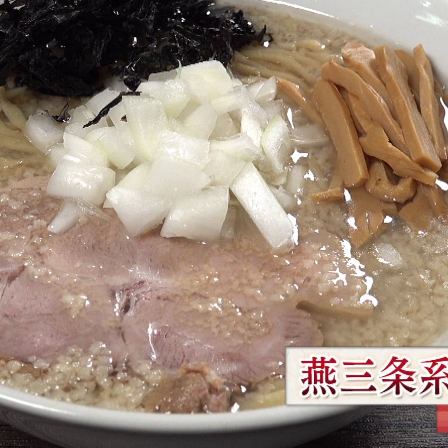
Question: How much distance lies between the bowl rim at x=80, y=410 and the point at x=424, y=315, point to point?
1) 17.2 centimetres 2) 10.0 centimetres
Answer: 2

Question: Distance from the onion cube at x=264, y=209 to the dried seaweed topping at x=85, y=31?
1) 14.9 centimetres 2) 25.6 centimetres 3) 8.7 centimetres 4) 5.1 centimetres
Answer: 3

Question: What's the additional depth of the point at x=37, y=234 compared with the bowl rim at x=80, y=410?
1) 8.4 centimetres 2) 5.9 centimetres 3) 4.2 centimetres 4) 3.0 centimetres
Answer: 2

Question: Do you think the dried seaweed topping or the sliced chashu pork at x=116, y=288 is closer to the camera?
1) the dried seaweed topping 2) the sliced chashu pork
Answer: 2

